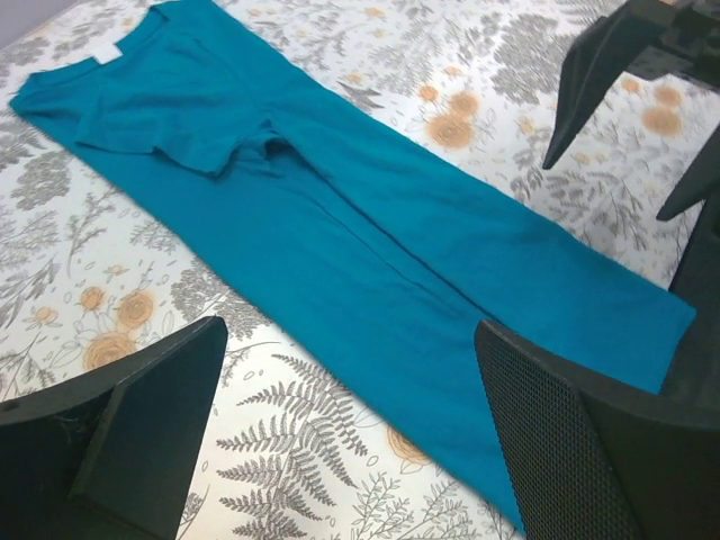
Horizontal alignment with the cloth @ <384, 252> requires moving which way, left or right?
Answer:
Right.
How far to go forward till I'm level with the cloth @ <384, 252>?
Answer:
Around 171 mm.
